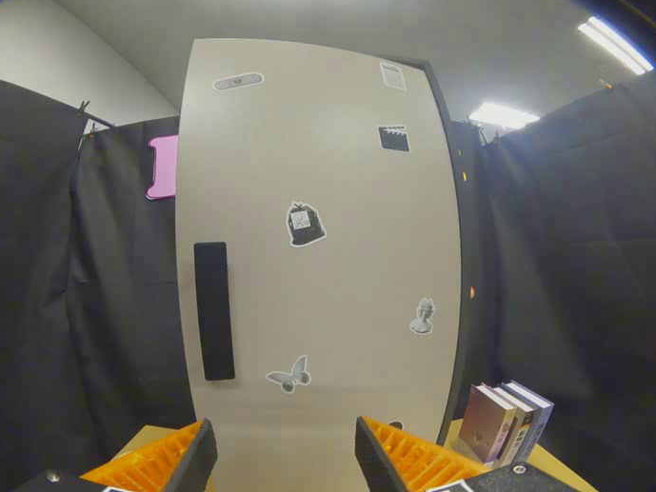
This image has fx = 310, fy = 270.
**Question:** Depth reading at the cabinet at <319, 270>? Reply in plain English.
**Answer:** It's about 310 mm away.

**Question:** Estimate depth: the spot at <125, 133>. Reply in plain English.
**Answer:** I'd say 1034 mm.

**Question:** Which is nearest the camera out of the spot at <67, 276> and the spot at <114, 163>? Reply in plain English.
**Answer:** The spot at <67, 276> sits closer.

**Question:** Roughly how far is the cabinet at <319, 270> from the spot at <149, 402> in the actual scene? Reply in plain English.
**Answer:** I'd say 913 mm.

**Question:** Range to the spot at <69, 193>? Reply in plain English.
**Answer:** Roughly 874 mm from the viewpoint.

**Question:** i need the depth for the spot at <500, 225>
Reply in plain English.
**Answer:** The spot at <500, 225> sits about 1144 mm away.

